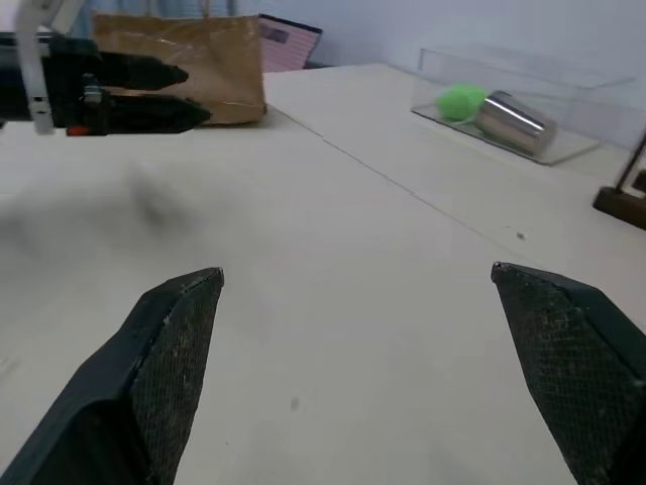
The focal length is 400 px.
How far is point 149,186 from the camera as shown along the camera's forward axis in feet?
1.201

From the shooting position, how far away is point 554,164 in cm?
49.0

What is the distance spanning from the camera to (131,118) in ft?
0.882

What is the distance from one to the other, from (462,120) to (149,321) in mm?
587

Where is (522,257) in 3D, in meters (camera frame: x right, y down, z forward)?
(0.167, 0.012, 0.321)

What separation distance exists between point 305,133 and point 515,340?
0.457m

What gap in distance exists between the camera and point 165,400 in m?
0.067

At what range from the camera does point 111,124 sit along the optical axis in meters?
0.266

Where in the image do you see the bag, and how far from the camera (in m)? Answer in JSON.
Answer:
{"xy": [193, 52], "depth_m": 0.480}

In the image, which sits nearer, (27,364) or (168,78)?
(27,364)

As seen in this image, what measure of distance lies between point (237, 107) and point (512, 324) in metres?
0.476

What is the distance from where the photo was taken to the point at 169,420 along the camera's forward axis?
0.069 metres

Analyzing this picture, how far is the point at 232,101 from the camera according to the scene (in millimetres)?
501

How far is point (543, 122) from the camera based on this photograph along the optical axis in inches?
19.36

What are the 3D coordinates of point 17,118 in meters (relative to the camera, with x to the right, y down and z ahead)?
(-0.194, -0.080, 0.254)

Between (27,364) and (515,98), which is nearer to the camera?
(27,364)
